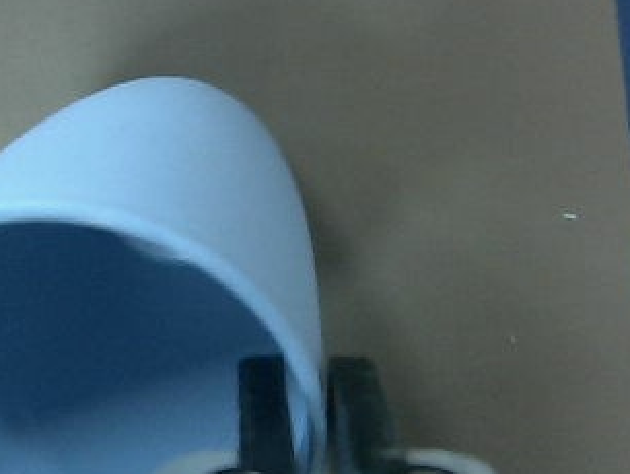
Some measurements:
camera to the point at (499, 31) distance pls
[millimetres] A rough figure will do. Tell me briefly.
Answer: Looks like 244 mm.
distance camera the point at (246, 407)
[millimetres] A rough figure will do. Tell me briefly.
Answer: 142 mm, roughly.
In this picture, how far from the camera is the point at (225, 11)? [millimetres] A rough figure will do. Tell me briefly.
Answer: About 242 mm from the camera.
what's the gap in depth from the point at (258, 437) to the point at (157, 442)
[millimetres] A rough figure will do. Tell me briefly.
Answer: Around 66 mm, I think.
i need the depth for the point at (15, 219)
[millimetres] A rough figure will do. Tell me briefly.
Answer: Depth: 140 mm.
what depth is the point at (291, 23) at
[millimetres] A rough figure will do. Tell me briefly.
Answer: It's roughly 243 mm from the lens.
